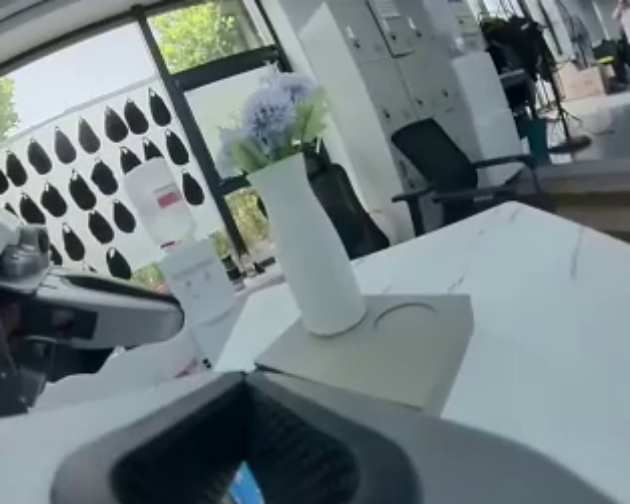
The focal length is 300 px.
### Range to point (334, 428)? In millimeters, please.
83 millimeters.

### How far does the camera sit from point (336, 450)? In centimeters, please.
8.0 centimeters.

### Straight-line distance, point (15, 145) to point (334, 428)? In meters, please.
2.507 meters.

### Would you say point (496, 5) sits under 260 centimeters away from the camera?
No.

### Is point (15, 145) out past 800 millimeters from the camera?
Yes.

